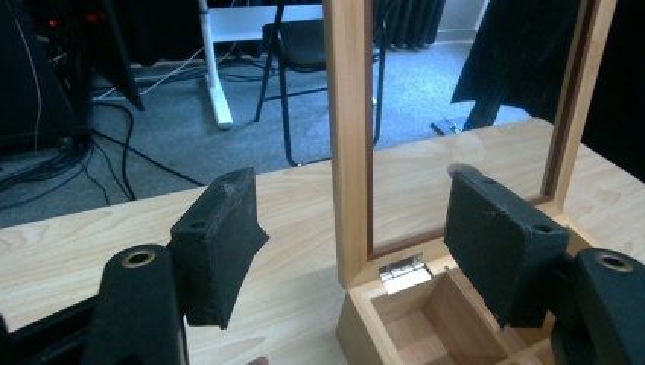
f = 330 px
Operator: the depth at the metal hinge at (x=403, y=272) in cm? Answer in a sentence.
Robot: It's about 24.6 centimeters away.
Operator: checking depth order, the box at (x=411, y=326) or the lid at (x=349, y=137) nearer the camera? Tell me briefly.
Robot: The lid, by the look of it.
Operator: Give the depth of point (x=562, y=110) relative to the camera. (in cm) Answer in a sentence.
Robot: I'd say 26.7 centimeters.
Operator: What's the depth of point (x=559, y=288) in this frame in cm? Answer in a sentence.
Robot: It's roughly 6.7 centimeters from the lens.
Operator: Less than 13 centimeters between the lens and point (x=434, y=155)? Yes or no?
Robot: no
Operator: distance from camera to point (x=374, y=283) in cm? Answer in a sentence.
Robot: It's 23.7 centimeters away.
